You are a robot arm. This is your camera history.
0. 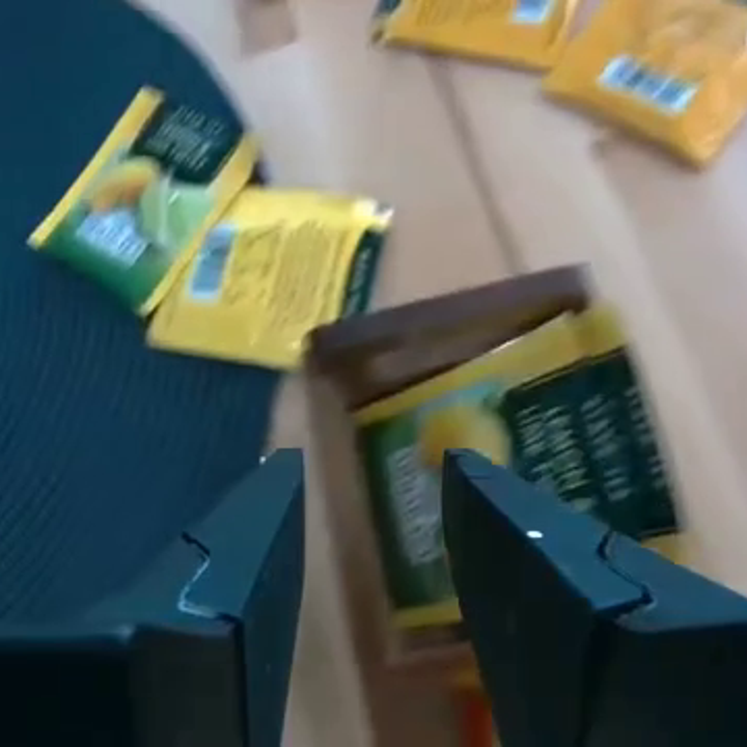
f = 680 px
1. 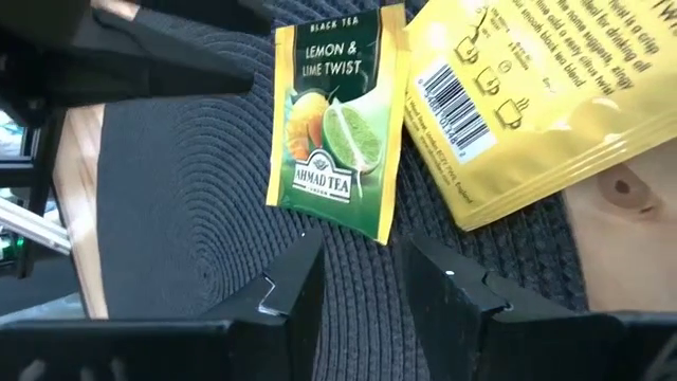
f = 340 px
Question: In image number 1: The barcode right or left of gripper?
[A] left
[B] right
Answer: B

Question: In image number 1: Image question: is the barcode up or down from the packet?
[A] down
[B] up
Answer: A

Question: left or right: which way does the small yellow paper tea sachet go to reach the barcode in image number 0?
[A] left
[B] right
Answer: B

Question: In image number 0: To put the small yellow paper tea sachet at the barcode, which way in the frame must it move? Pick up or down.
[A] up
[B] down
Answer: A

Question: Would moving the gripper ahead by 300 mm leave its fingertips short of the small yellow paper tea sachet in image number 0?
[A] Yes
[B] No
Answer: B

